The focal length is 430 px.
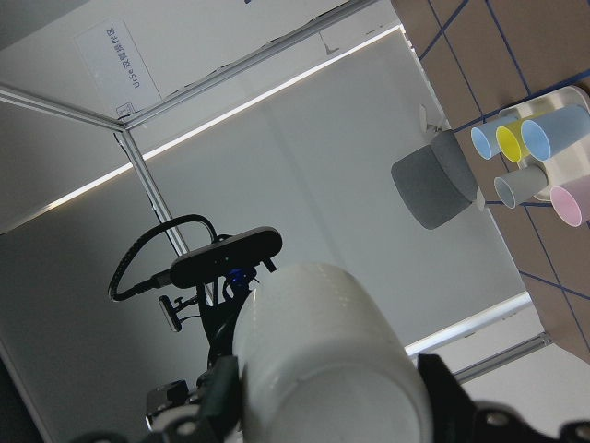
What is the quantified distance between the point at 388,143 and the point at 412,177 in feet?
0.86

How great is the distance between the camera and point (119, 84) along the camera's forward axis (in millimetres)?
2333

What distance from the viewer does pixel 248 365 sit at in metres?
0.14

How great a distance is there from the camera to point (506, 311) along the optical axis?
91.76 inches

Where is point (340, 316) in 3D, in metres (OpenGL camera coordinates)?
(0.013, -0.031, -0.134)

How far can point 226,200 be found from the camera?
7.749 feet

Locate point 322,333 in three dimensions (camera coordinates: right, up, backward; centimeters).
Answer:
(0.6, -3.4, -12.5)

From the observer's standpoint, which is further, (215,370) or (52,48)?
(52,48)

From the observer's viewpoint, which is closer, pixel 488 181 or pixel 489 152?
pixel 489 152

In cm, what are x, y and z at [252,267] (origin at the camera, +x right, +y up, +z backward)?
(-3.6, -3.6, -31.3)

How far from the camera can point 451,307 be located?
235.2 cm

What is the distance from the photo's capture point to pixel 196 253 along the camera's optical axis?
319 mm

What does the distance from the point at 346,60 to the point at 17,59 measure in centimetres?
180.8

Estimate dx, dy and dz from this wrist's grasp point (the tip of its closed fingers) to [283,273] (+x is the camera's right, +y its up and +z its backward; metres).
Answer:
(-0.018, 0.038, -0.011)

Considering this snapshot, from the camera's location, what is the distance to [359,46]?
2.26m

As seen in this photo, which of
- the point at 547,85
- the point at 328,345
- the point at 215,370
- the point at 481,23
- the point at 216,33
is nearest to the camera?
the point at 328,345

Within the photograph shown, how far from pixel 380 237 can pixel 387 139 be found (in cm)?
53.0

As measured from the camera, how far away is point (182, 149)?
2.35m

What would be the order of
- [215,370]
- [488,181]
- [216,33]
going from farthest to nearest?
[216,33] > [488,181] > [215,370]

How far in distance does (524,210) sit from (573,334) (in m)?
0.37

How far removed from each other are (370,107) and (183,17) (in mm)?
1109

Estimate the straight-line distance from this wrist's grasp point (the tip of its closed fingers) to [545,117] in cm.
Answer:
69.6

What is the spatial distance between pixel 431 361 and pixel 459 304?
2393 millimetres

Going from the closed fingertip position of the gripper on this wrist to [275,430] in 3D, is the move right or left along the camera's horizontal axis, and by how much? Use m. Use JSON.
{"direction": "left", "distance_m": 0.018}

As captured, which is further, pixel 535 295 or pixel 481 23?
pixel 535 295

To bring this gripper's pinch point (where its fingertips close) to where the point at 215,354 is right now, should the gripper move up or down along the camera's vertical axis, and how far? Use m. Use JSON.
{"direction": "down", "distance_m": 0.035}

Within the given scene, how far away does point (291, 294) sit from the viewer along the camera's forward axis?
6.02 inches
